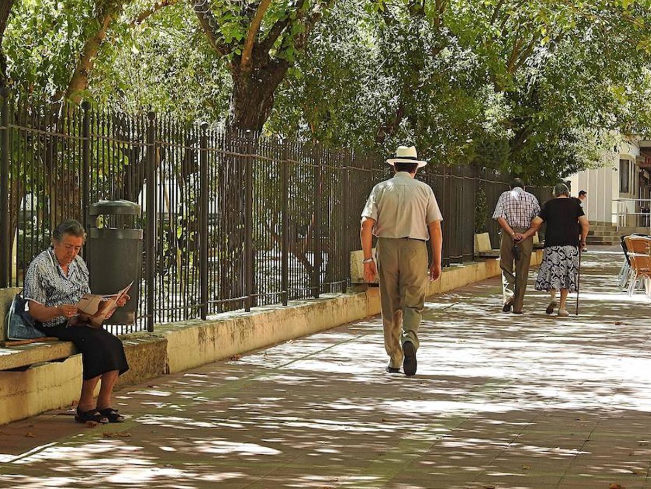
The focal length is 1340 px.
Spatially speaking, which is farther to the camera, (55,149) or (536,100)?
(536,100)

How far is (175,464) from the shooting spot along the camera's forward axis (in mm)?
7830

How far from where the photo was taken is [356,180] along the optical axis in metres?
18.7

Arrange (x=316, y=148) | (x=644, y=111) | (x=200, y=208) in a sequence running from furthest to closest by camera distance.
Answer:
(x=644, y=111)
(x=316, y=148)
(x=200, y=208)

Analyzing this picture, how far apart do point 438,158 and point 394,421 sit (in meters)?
19.4

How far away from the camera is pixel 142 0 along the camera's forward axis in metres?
20.6

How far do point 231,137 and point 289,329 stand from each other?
2.39 meters

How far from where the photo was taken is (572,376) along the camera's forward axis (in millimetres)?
12199

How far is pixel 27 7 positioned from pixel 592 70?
17544mm

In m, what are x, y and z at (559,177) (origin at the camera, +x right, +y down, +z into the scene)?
(6.62, -1.90, 37.92)

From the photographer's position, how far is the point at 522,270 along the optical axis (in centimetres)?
1915

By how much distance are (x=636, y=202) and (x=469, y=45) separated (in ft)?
153

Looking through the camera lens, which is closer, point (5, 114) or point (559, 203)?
point (5, 114)

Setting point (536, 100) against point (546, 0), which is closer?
point (546, 0)

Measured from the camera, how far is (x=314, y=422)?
30.9 feet

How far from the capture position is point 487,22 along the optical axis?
3151 centimetres

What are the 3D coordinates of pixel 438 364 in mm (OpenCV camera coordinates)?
(1091, 1165, 12963)

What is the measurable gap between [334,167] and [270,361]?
199 inches

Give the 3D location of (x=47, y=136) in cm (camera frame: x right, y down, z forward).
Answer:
(-211, -82, 1014)

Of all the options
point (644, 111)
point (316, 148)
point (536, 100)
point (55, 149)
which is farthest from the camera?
point (644, 111)

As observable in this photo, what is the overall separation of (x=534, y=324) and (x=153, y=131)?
743 centimetres

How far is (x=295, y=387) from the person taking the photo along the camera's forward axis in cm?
1126

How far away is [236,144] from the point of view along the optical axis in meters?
14.2
